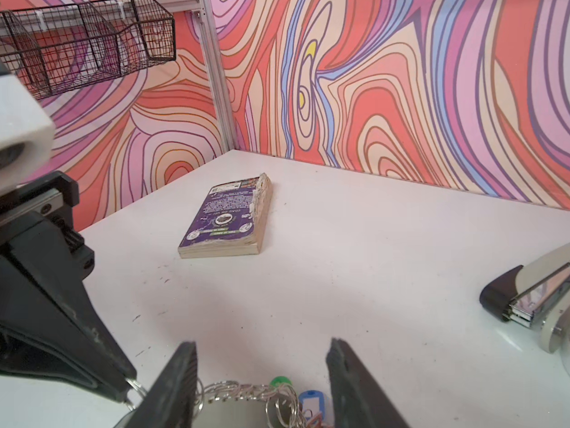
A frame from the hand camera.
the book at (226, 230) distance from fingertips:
15.7 in
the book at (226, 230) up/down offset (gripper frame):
7.8 in down
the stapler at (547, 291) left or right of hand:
Right
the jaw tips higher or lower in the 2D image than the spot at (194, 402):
Higher
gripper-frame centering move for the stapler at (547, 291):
11.1 in to the right, 5.2 in down
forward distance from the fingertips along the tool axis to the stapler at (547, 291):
6.1 in
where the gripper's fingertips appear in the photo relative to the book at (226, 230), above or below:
Below
